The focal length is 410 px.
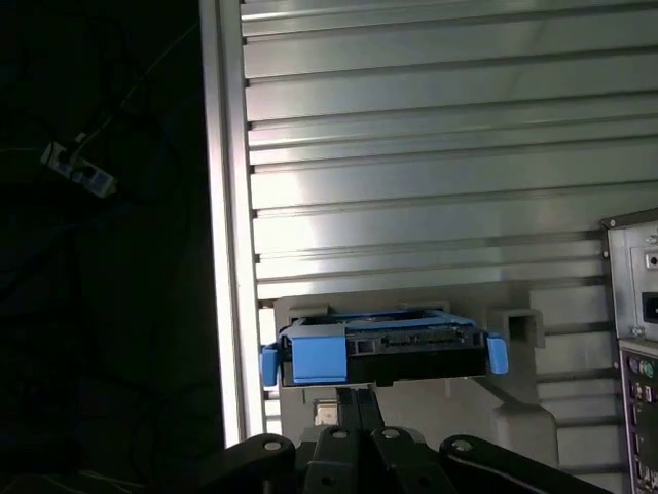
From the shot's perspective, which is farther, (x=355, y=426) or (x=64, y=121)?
(x=64, y=121)

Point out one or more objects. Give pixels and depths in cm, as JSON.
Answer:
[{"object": "grey holder", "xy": [515, 413], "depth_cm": 20.8}]

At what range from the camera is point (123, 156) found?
1.223 meters

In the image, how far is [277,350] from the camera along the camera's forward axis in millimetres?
196

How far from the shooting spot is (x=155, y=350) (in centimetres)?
119.1

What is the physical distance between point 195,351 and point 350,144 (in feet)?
3.277

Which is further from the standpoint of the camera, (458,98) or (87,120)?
(87,120)

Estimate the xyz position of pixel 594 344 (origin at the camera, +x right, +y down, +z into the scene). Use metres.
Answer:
(0.228, 0.079, 0.346)

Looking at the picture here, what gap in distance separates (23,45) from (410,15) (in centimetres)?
141.1

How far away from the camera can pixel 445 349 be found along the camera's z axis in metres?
0.198

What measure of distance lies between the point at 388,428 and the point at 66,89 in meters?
1.495

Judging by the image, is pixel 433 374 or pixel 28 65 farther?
pixel 28 65

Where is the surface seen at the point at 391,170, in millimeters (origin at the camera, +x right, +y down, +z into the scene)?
(55, -73, 360)

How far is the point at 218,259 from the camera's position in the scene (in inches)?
14.23

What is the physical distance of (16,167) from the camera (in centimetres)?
122.1

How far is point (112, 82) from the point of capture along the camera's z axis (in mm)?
1237

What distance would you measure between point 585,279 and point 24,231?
142.9cm

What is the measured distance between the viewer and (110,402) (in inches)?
46.77
